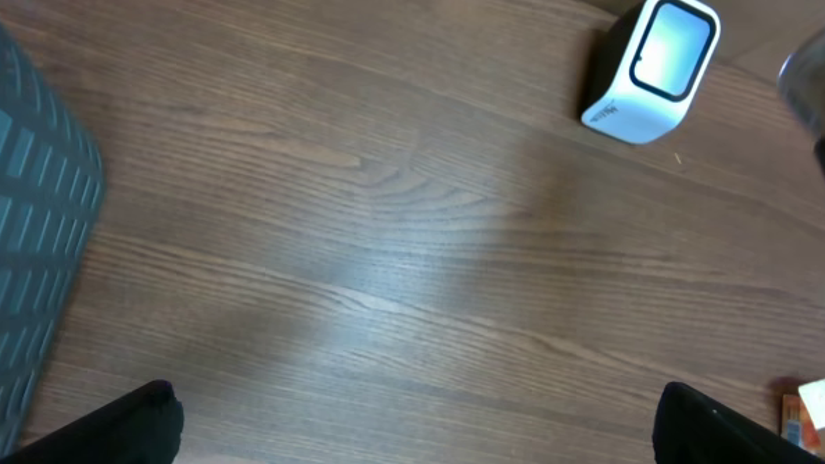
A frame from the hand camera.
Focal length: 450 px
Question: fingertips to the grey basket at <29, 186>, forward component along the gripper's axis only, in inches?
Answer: ~6.1in

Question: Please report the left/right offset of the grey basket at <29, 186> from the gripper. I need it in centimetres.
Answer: 19.6cm to the left

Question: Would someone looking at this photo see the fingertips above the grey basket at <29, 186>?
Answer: no

